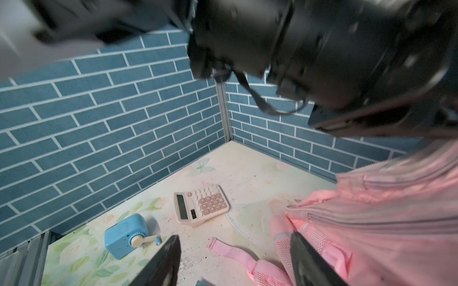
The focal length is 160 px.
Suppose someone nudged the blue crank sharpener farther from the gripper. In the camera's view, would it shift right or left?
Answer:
Left.
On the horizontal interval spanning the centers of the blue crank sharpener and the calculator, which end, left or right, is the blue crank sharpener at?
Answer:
Left.
